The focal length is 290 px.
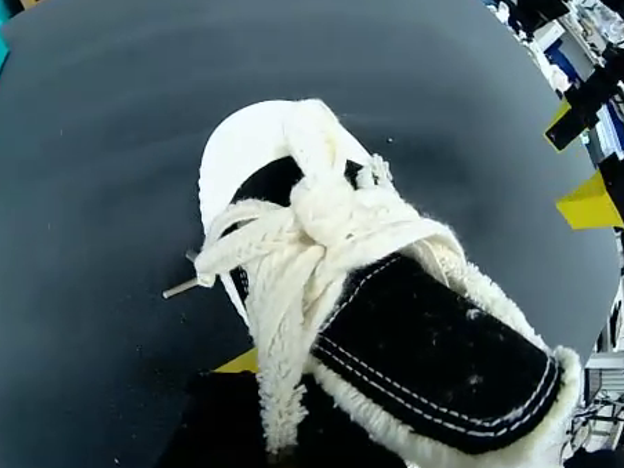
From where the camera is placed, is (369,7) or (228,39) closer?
(228,39)

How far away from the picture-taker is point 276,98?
0.183m

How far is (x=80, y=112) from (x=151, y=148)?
75 millimetres

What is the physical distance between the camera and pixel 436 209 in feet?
0.624

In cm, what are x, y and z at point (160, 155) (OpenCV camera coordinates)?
(-8.9, -4.8, 15.4)

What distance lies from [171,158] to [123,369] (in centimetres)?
12.4

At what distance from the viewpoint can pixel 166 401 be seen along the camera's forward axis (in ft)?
0.393

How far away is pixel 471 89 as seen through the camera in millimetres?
250

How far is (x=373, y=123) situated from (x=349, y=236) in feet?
0.505

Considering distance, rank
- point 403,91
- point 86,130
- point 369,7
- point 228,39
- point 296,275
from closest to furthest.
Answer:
point 296,275, point 86,130, point 228,39, point 403,91, point 369,7

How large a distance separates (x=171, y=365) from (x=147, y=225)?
0.251ft

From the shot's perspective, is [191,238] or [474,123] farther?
[474,123]

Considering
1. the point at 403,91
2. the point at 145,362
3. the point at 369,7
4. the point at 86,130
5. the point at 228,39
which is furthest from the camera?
the point at 369,7

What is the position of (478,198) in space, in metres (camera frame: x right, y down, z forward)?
(0.133, -0.029, 0.205)

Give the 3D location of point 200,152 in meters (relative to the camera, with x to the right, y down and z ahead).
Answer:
(-0.065, -0.049, 0.160)

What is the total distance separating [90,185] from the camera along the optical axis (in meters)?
0.138

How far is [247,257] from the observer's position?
75mm

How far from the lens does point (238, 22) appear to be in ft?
0.653

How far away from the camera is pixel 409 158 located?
19.6cm

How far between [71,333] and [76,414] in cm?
5.1

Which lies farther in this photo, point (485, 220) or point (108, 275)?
point (485, 220)

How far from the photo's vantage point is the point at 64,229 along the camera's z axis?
12.7cm

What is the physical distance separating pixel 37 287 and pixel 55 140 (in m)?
0.104
